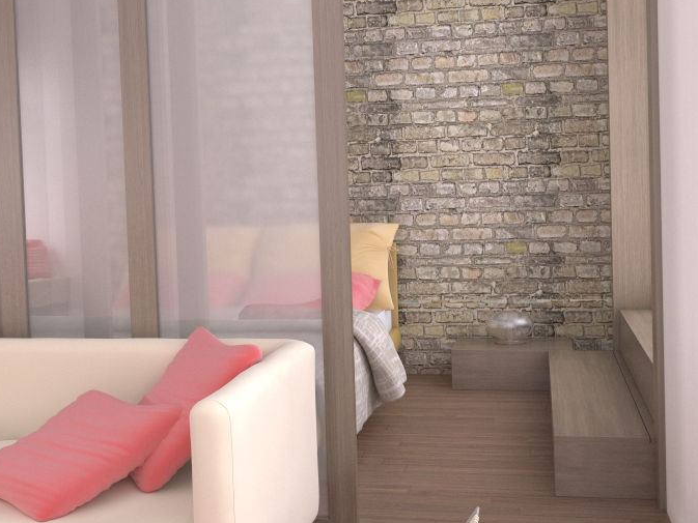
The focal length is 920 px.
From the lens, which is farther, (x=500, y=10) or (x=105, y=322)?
(x=500, y=10)

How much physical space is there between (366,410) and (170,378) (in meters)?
1.86

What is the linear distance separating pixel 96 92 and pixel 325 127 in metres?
0.87

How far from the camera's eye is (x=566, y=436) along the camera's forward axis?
11.9ft

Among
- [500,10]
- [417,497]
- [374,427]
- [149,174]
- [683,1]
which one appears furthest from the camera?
[500,10]

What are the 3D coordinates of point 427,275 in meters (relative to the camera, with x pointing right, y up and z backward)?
(0.51, -0.09, -5.92)

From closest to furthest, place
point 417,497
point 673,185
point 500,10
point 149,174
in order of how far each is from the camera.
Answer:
point 673,185 → point 149,174 → point 417,497 → point 500,10

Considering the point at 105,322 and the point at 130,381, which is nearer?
the point at 130,381

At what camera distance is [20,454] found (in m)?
2.51

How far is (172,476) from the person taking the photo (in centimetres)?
263

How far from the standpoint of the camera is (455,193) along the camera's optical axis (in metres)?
5.84

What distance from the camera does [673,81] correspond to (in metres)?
2.95

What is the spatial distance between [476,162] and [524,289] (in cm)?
86

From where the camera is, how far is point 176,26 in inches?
125

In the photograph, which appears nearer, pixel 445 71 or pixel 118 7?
pixel 118 7

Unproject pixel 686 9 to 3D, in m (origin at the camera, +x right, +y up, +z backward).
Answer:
(1.03, 0.77, -2.79)

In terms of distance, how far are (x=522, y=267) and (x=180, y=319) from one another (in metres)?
3.05

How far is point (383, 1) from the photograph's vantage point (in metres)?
5.82

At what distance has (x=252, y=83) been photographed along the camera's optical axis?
3.13 metres

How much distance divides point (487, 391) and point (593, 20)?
92.7 inches

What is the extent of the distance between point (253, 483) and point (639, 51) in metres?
3.79

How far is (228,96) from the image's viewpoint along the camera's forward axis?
10.3 feet

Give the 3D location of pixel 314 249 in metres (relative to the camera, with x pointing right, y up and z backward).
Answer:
(-0.12, 0.04, -3.14)
